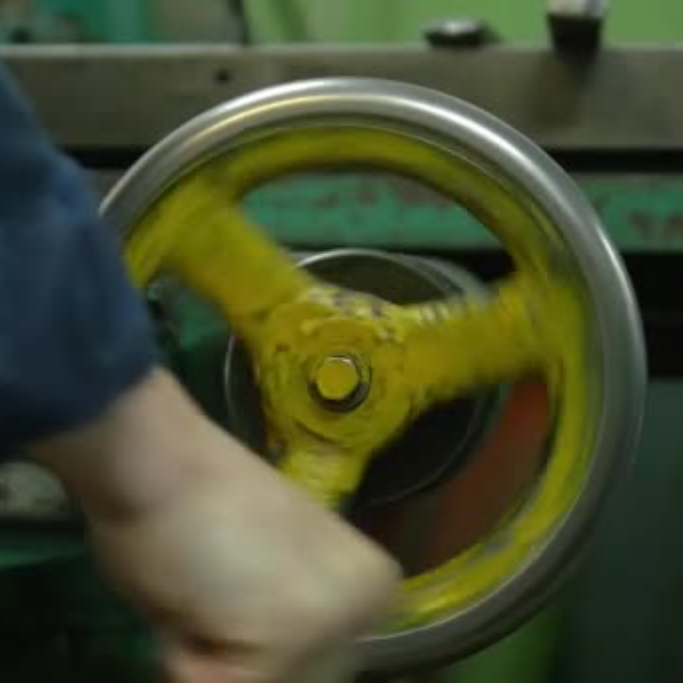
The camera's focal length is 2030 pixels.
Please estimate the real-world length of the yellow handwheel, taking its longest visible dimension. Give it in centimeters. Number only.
23.5
